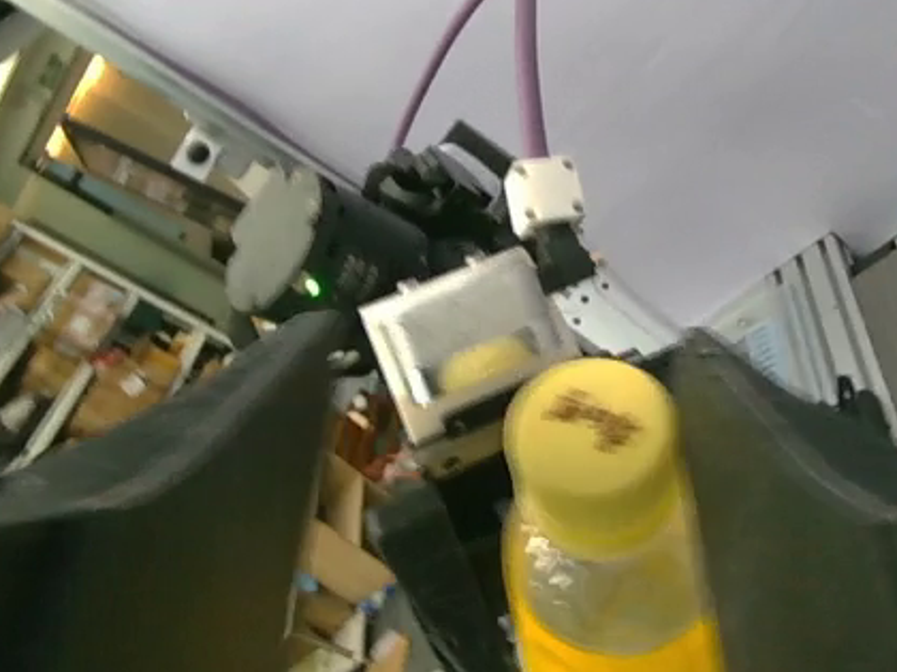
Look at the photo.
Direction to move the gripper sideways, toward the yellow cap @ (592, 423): right.
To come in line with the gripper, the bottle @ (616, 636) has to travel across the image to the left.
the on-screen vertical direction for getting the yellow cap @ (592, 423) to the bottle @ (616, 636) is down
